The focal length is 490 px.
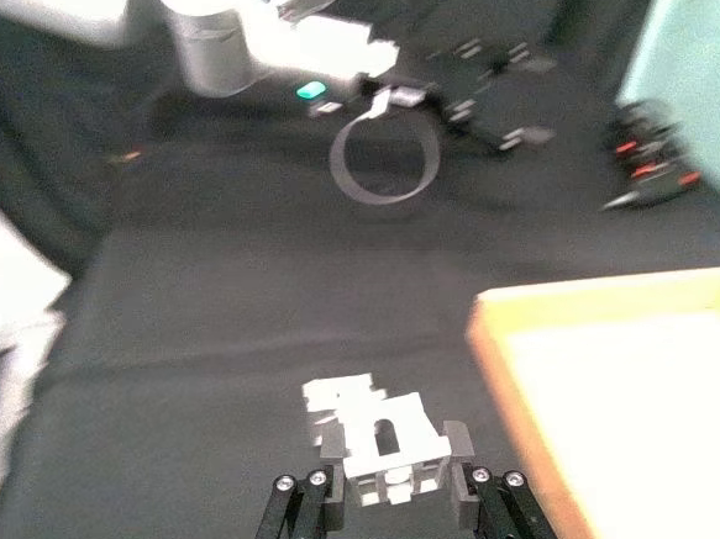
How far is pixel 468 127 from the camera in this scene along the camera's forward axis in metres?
0.363

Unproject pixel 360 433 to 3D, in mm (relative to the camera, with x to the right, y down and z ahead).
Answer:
(0, 51, 152)

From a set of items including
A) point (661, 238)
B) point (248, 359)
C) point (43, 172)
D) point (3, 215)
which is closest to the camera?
point (248, 359)

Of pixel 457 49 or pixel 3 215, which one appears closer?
pixel 457 49

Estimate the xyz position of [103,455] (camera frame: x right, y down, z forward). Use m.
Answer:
(-0.139, 0.101, 0.260)

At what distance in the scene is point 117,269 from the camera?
362mm

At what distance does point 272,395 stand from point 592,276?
269mm

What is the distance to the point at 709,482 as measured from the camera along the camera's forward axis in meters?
0.272

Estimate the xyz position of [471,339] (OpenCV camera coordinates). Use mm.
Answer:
(76, 48, 334)

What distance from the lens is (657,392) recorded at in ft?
1.027

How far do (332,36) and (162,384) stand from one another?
266mm

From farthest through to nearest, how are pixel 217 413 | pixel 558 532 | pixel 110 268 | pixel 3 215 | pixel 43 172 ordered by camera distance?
pixel 3 215 > pixel 43 172 > pixel 110 268 > pixel 217 413 > pixel 558 532

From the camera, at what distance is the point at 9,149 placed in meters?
1.030

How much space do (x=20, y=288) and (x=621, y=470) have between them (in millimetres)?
1481

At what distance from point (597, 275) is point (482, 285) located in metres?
0.100

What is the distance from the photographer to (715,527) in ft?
0.838

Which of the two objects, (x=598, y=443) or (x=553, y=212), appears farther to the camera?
(x=553, y=212)

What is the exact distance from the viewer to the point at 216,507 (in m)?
0.245

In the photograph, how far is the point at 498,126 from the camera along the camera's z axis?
1.193 feet

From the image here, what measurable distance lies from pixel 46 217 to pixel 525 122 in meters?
1.120

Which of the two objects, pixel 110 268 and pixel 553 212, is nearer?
pixel 110 268

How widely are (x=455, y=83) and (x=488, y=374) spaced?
21.5 centimetres

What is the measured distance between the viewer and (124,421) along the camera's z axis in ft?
0.904
